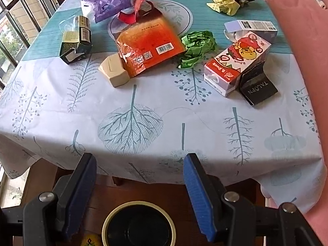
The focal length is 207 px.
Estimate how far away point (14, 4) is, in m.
0.690
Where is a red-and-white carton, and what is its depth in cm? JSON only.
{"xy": [237, 62], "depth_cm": 29.8}
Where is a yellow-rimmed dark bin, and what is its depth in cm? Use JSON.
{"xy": [139, 234], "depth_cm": 72.6}
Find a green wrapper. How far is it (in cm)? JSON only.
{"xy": [197, 46], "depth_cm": 33.8}
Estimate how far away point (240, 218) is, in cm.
7.0
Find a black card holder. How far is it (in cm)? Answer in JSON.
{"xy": [259, 90], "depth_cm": 29.8}
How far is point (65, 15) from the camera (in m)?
0.571
